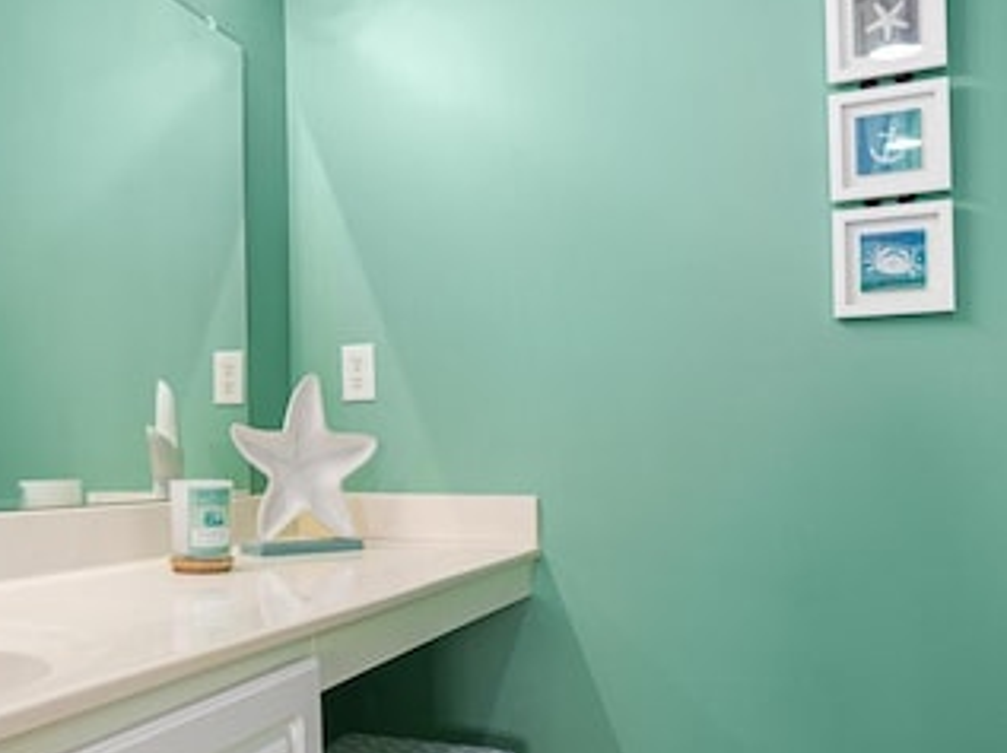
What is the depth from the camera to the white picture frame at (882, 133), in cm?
152.6
